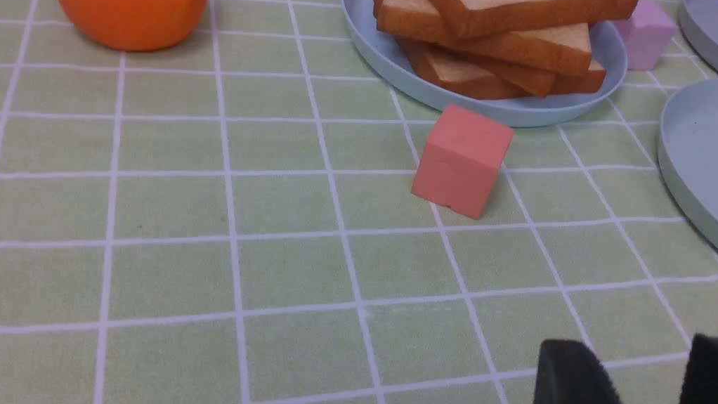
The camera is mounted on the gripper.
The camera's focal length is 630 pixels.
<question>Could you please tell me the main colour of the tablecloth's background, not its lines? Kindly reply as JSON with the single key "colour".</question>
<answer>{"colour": "green"}</answer>
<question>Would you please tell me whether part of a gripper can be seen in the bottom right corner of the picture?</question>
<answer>Yes, part of a black gripper can be seen there.</answer>
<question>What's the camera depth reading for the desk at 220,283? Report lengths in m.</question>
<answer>0.250</answer>
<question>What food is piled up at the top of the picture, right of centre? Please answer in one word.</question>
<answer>Bread</answer>
